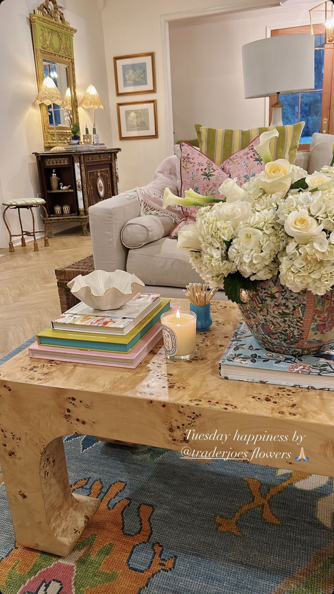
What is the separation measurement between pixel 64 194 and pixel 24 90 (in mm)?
1091

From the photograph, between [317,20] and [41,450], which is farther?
[317,20]

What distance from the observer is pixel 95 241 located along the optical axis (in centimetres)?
221

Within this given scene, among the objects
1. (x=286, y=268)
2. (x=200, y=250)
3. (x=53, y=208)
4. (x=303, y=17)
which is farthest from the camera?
(x=303, y=17)

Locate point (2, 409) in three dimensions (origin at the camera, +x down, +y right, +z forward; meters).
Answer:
(0.24, -0.35, 1.01)

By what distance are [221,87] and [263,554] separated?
6.59m

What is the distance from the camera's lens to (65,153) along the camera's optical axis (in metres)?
4.80

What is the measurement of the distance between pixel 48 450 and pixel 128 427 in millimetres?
264

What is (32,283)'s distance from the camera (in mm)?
3389

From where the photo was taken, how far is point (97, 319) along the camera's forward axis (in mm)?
1077

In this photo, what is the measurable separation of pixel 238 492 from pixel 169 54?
620 centimetres

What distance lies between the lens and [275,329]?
882 millimetres

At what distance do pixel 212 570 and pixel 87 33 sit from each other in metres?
6.11

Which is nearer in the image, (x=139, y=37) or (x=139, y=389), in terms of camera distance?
(x=139, y=389)

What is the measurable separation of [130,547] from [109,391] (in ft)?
1.40

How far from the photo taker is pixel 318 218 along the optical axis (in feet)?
2.46

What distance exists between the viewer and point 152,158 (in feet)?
20.6

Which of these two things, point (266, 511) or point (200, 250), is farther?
point (266, 511)

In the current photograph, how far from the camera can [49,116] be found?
5031 millimetres

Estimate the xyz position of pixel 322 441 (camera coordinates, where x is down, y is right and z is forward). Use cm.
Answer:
(23, 25, 75)

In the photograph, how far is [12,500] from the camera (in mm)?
1078

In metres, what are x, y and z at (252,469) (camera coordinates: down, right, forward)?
(0.48, 0.24, 1.32)

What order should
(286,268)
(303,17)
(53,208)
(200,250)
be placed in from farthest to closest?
(303,17) > (53,208) > (200,250) > (286,268)
